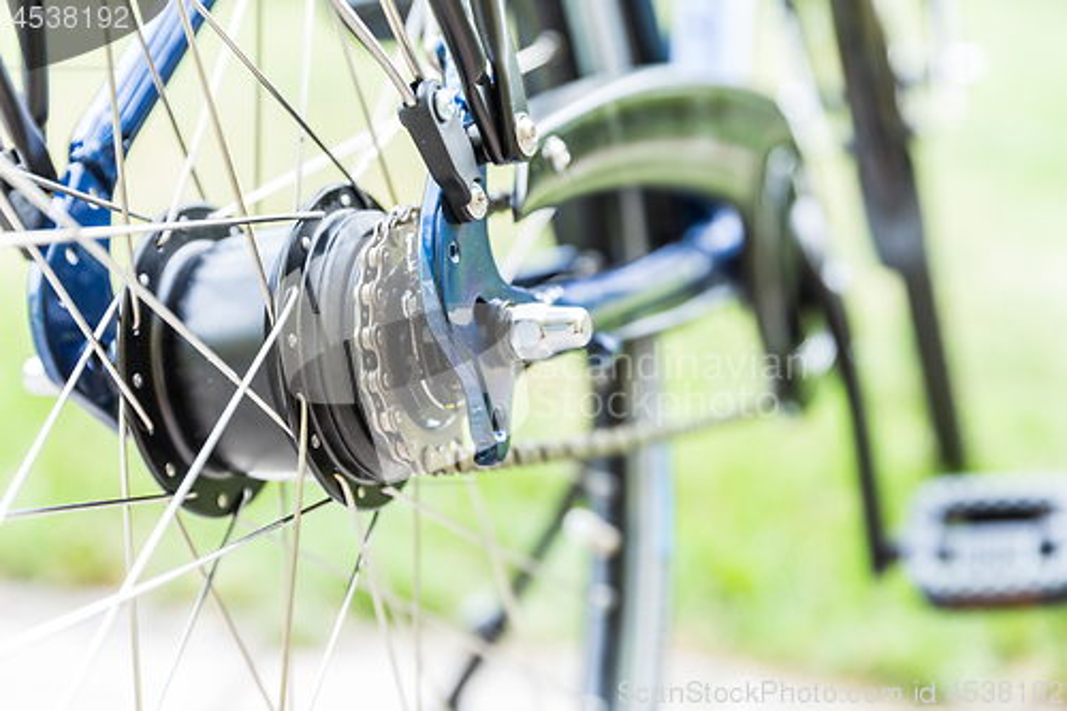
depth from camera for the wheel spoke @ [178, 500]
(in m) 0.404
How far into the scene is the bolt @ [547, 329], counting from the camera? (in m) 0.422
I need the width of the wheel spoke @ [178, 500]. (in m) 0.002
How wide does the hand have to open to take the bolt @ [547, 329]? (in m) 0.016
